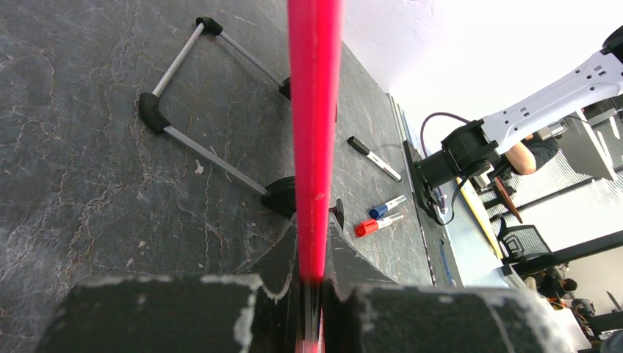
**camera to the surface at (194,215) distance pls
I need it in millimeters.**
It's 186 mm away.

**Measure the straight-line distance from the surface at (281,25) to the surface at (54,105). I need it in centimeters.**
Around 36.1 cm.

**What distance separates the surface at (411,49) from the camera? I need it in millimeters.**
Somewhere near 767 mm.

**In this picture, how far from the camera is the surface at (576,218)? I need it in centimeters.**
351.5 cm from the camera.

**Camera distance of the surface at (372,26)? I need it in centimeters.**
Somewhere near 73.2 cm.

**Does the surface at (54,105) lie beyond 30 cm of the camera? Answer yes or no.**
No.

